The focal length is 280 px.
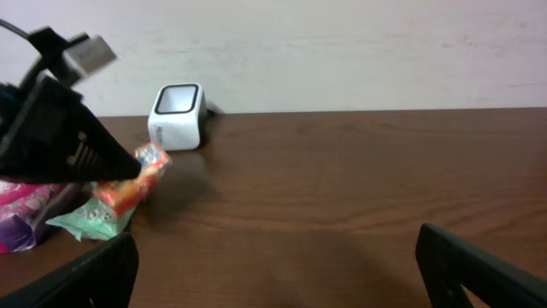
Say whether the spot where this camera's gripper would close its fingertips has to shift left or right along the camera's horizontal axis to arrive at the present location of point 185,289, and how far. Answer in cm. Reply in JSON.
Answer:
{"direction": "left", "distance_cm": 8.2}

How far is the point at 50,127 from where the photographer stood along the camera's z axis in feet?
0.652

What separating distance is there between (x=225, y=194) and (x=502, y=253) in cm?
31.8

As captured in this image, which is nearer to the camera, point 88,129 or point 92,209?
point 88,129

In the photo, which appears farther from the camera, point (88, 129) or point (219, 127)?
point (219, 127)

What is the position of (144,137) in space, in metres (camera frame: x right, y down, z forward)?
(-0.254, -0.031, 0.554)

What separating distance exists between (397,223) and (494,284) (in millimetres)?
278

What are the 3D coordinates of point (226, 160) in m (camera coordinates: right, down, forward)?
(-0.074, 0.013, 0.461)

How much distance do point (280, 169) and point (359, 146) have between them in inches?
5.77

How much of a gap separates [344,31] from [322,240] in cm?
40.1

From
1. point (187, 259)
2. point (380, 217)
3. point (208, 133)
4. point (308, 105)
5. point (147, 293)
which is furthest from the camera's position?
point (308, 105)

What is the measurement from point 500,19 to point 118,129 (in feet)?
2.525

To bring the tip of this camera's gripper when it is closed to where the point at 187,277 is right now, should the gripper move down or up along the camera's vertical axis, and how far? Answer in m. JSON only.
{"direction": "down", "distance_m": 0.090}

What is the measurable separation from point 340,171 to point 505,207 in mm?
200

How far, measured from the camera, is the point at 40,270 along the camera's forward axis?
294mm

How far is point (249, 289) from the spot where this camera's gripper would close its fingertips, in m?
0.193

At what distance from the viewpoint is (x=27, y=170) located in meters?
0.192

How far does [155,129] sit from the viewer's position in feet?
1.559

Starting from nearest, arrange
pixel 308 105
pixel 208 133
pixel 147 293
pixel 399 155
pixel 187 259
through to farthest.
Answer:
pixel 147 293 → pixel 187 259 → pixel 399 155 → pixel 208 133 → pixel 308 105

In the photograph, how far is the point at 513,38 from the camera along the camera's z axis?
504 mm

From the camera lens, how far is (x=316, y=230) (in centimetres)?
31.8

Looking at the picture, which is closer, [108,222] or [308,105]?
[108,222]

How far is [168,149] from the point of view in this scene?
0.493 meters

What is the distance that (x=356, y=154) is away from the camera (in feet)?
1.476

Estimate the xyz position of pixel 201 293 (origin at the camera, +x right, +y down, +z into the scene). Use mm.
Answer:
(-66, 133, 262)

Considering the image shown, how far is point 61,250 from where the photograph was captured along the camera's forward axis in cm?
31.6

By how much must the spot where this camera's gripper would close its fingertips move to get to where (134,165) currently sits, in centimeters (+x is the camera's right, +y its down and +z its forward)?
(-13.2, -2.3, 17.3)
